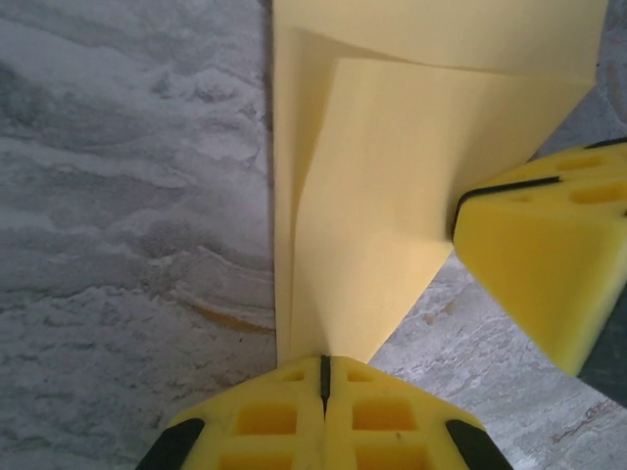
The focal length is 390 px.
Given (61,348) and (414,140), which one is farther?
(414,140)

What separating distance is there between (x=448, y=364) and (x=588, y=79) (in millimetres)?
94

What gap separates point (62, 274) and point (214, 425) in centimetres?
3.4

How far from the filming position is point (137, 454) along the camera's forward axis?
0.252ft

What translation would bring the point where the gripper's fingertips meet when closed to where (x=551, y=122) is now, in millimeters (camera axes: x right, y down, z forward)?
(65, -67, 15)

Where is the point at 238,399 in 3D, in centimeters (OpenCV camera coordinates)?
(-1.5, 3.0, 7.0)

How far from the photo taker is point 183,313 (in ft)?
0.238

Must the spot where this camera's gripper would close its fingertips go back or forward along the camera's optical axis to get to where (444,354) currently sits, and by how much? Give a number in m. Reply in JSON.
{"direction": "forward", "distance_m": 0.024}

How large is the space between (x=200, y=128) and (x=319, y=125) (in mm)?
22

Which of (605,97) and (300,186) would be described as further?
(605,97)

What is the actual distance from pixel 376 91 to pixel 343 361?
58 mm

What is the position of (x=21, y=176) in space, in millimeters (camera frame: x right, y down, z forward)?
(-43, -8, 55)

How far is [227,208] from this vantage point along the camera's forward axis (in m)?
0.071

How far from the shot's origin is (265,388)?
73mm

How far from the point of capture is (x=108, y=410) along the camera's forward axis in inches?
2.80

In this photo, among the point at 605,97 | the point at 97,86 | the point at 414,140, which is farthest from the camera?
the point at 605,97

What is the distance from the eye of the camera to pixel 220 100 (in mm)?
64

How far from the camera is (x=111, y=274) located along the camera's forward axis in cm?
6.4

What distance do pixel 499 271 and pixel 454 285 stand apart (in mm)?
24

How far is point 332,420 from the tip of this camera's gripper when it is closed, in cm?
3.1

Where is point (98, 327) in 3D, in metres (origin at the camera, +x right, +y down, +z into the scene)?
(-0.038, 0.016, 0.066)

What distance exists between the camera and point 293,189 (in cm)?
7.5

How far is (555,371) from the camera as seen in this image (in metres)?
0.158

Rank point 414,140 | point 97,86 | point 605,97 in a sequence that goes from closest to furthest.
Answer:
point 97,86, point 414,140, point 605,97

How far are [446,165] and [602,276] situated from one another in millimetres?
40

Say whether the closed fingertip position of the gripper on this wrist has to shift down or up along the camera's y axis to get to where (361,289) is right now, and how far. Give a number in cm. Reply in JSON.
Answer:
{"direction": "up", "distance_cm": 2.2}
